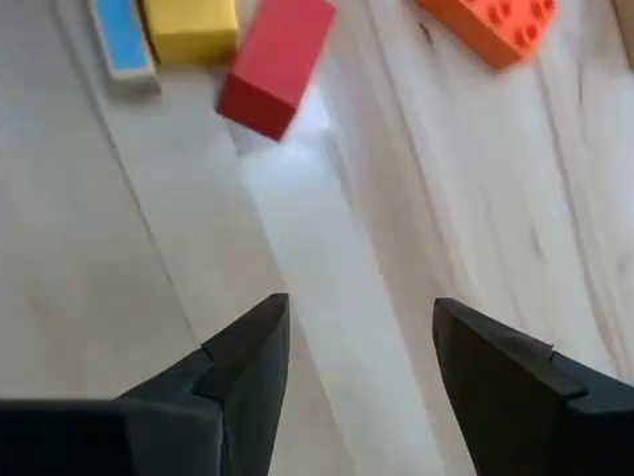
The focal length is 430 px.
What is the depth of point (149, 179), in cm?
17.1
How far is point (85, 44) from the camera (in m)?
0.162
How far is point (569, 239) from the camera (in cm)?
22.7
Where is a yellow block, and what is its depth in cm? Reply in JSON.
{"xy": [192, 24], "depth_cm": 14.7}
